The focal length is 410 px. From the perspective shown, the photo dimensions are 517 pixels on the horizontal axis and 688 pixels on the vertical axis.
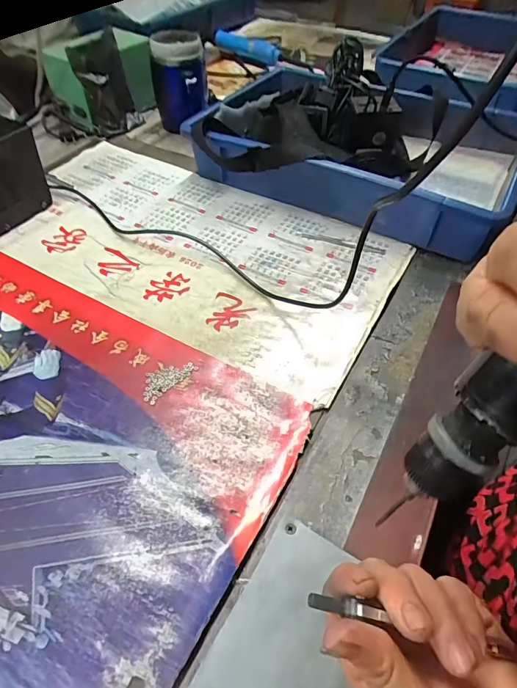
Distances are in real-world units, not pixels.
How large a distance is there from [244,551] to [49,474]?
16.6 centimetres

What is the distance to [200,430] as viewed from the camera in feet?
1.154

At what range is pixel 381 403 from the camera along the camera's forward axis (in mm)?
369

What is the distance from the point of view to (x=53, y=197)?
561 mm

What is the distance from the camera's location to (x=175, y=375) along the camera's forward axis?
388 mm

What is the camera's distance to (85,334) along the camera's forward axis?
0.421 meters

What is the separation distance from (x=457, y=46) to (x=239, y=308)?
0.990 metres

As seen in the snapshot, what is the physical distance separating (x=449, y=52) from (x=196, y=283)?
0.987 metres

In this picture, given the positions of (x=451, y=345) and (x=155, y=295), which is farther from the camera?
(x=155, y=295)

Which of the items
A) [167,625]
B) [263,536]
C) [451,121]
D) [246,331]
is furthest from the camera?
[451,121]

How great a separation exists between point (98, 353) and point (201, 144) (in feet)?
0.991

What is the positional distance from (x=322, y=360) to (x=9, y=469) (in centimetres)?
28.3

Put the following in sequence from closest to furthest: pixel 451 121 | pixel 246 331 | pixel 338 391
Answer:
pixel 338 391, pixel 246 331, pixel 451 121

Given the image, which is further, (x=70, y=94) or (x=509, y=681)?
(x=70, y=94)

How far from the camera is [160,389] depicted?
0.378m

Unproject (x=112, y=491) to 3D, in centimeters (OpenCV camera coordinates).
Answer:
(-11.3, 11.5, 31.8)

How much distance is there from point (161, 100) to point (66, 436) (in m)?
0.563

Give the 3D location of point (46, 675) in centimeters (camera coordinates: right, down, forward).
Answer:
(-12.8, 20.1, 24.8)

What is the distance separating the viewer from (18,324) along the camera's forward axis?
424 mm

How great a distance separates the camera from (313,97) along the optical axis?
0.613 m

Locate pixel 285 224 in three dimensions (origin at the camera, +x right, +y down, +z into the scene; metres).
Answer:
(0.035, -0.157, 0.536)

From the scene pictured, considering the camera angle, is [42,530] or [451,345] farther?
[451,345]

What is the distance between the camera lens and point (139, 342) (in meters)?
0.414
